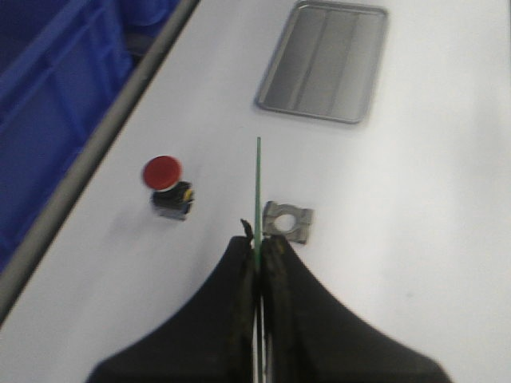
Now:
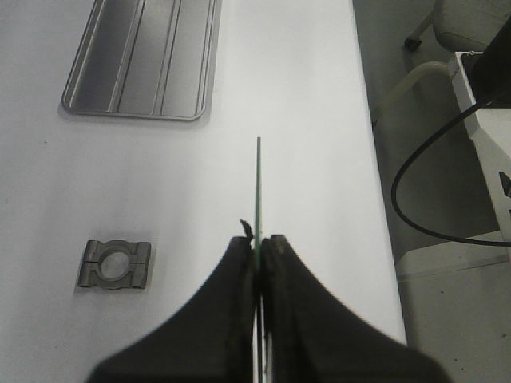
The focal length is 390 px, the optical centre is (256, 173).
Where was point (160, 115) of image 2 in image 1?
[329, 116]
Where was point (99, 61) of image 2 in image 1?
[284, 71]
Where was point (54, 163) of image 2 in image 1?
[247, 143]
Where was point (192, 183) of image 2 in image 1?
[350, 172]
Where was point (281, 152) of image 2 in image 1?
[432, 158]
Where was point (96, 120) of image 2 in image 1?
[278, 115]
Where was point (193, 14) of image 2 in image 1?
[363, 39]
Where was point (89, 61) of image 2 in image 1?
[277, 71]
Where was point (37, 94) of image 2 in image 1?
[238, 92]
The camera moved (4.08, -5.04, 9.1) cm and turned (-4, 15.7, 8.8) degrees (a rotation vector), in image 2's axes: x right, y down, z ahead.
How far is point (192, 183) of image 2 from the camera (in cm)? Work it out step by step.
Match in image 1: (350, 172)
Lens distortion: small
Without the rotation = (350, 172) rotated by (4, -15.7, -8.8) degrees = (239, 139)
Shift in x = 239 − 192 = 47 px
Pixels from centre = 239 − 256 = -17 px
Depth = (focal length × move right − pixels from centre × move ahead) / shift = (390 × 4.08 − (-17) × 9.1) / 47 = (1591.2 − (-154.7)) / 47 = 1745.9 / 47 = 37.1 cm
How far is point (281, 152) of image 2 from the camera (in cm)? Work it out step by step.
Match in image 1: (432, 158)
Lens distortion: small
Without the rotation = (432, 158) rotated by (4, -15.7, -8.8) degrees = (310, 116)
Shift in y = 116 − 152 = -36 px
Pixels from centre = 116 − 173 = -57 px
Depth = (focal length × move down − pixels from centre × move ahead) / shift = (390 × (-5.04) − (-57) × 9.1) / (-36) = (-1965.6 − (-518.7)) / (-36) = -1446.9 / (-36) = 40.2 cm
